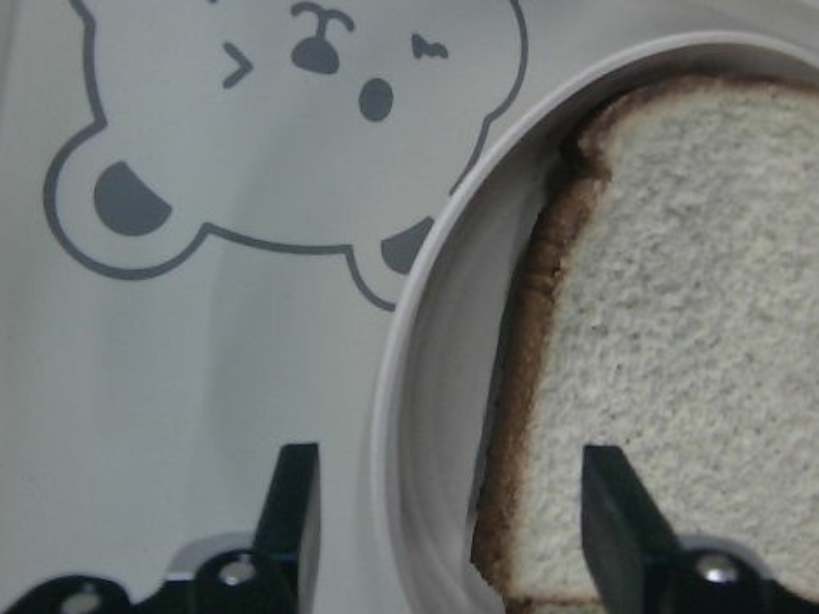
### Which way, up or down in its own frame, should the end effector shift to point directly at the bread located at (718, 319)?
Shift up.

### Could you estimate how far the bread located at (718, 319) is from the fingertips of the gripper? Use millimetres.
Around 91 mm to the bread located at (718, 319).

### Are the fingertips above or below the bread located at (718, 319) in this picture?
In the picture, the fingertips are below the bread located at (718, 319).

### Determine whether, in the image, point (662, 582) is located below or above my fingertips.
In the image, point (662, 582) is below the fingertips.

